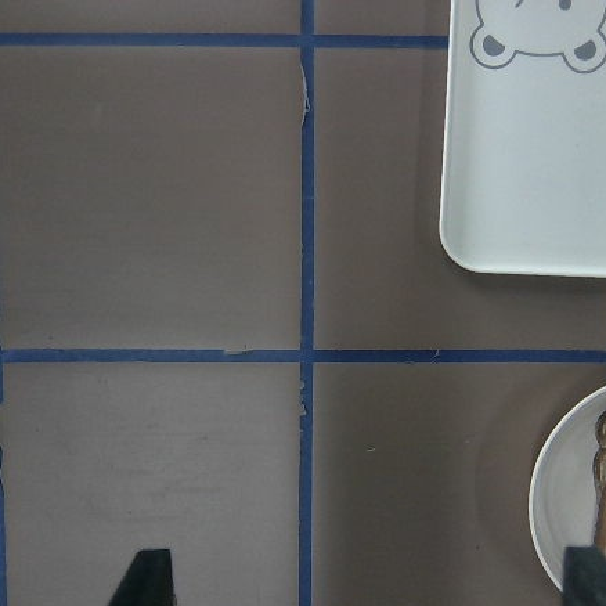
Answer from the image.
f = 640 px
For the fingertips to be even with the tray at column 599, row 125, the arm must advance 349 mm.
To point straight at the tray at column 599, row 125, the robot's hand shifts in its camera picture up.
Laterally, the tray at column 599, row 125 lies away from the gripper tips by 202 mm right.
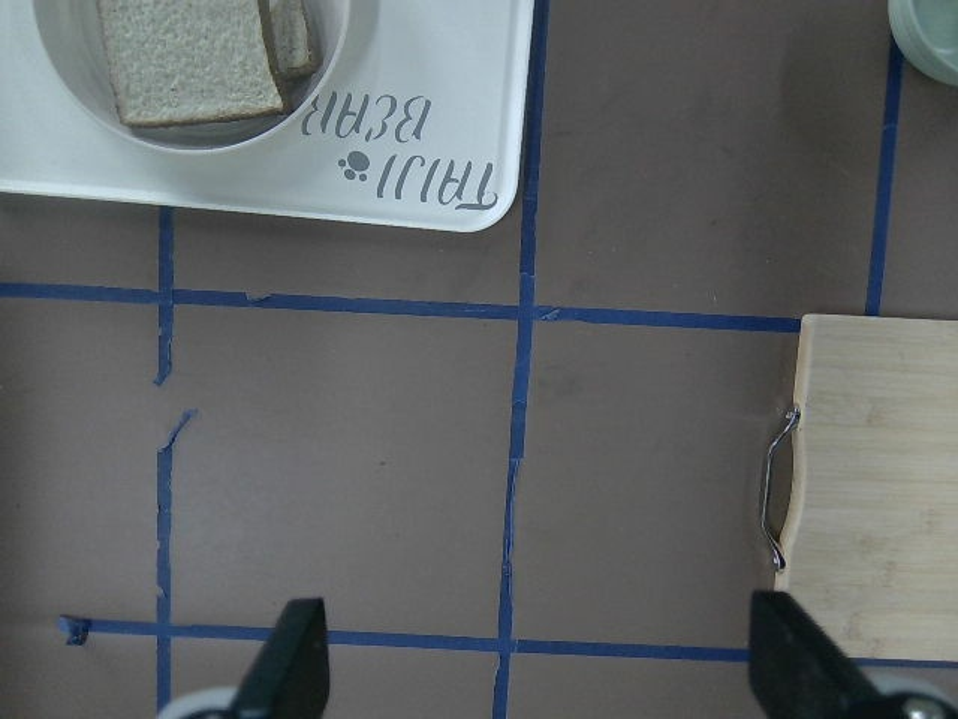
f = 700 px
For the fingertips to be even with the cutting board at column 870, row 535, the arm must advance 308 mm.
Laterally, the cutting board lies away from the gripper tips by 253 mm right.
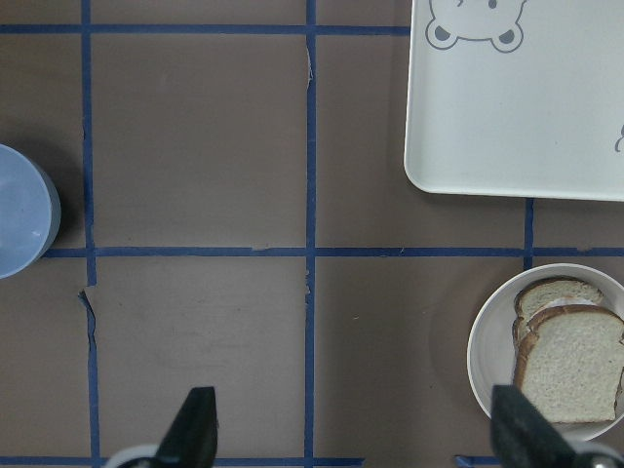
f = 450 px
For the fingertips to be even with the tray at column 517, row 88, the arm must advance 349 mm.
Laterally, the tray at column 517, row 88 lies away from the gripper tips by 202 mm right.
